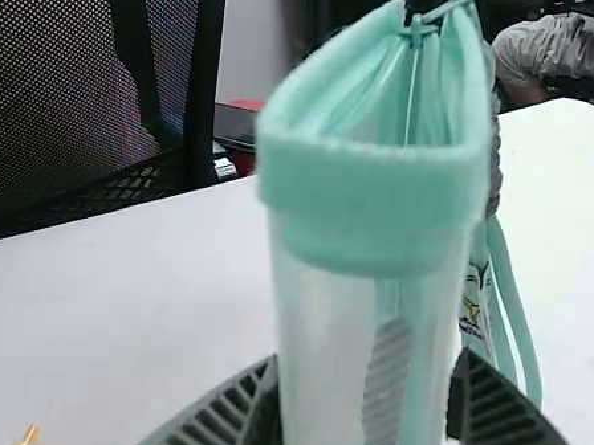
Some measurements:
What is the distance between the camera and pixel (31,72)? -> Approx. 563 millimetres
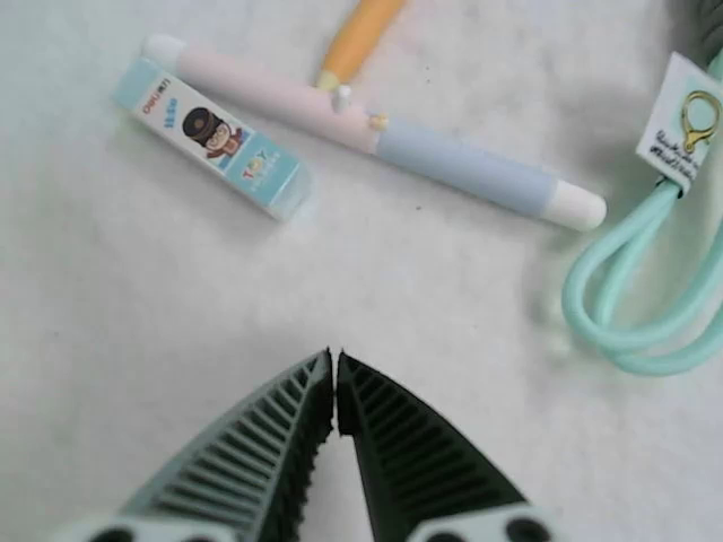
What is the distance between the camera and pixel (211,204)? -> Approx. 178 millimetres
